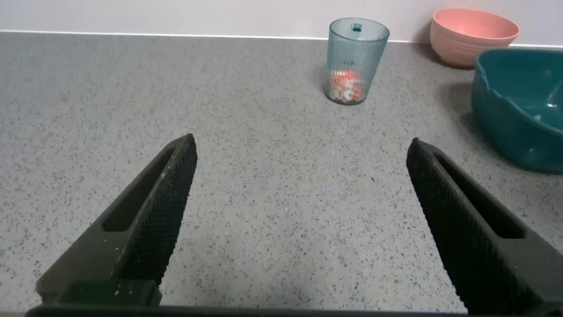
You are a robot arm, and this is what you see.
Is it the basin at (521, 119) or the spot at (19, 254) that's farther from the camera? The basin at (521, 119)
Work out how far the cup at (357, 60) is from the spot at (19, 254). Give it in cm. 45.4 centimeters
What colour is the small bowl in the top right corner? The small bowl is coral pink.
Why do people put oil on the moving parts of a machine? Oil reduces friction, so the parts move smoothly and wear out more slowly.
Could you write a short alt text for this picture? A robot gripper's view of a speckled countertop with a few containers near the back and right side.
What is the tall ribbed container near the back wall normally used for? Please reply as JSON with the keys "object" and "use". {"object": "cup", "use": "holding drinks"}
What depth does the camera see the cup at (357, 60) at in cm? 40.8 centimeters
